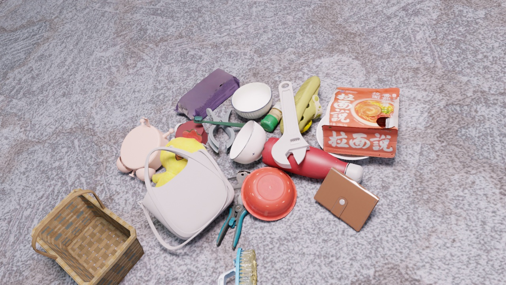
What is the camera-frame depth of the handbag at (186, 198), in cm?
83.6
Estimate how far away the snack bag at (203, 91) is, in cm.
111.6
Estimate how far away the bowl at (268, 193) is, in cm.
82.4
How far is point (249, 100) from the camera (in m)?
1.003
